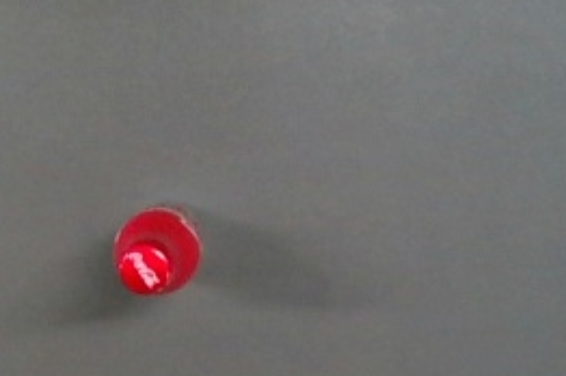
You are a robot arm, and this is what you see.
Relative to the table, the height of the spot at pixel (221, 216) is 0 millimetres.
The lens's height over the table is 621 millimetres.
